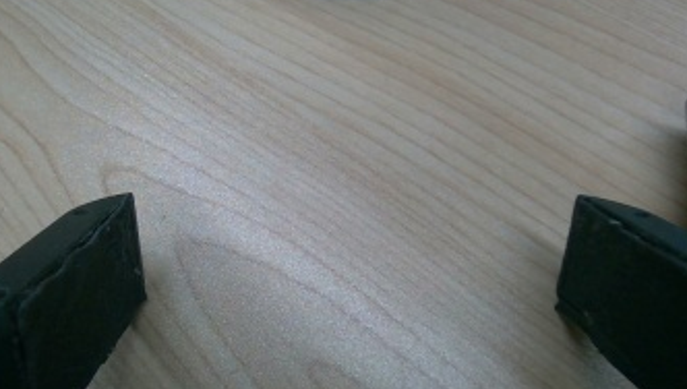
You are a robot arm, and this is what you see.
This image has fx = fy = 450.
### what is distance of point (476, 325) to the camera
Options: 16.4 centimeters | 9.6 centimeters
9.6 centimeters

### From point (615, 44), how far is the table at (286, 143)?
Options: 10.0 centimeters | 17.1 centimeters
10.0 centimeters

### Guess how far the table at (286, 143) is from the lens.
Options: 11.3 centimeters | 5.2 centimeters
11.3 centimeters

